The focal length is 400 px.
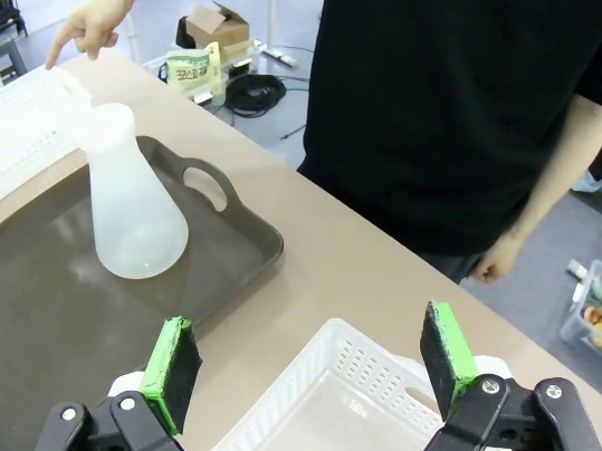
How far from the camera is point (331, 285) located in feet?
1.361

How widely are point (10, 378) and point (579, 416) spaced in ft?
1.476

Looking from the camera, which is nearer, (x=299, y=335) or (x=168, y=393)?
(x=168, y=393)

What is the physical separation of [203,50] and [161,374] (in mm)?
1978

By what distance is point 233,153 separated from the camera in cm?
53.7

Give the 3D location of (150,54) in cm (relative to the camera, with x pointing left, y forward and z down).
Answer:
(105.7, 253.5, -120.3)

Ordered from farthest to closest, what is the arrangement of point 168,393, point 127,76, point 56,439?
point 127,76
point 168,393
point 56,439

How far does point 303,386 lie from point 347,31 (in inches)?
14.36

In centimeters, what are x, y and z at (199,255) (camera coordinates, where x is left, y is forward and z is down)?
(10.9, 42.6, 3.2)

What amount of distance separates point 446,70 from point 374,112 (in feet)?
0.336

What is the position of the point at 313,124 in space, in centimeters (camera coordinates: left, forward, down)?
(-1.7, 54.3, -13.8)

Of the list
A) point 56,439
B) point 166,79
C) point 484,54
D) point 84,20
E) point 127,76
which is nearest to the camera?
point 56,439

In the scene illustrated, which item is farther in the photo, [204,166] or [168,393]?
[204,166]

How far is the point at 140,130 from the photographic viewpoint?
1.868 ft

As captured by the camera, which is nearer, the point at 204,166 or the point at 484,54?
the point at 484,54

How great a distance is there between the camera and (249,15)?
3036 millimetres

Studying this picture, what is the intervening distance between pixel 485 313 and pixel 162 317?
333 mm

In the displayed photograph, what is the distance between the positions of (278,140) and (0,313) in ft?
5.569

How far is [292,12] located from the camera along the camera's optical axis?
10.080ft

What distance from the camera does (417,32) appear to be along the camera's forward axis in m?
0.354

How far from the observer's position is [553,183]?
452 mm

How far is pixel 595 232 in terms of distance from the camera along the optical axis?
1.553 meters

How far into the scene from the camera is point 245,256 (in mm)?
429
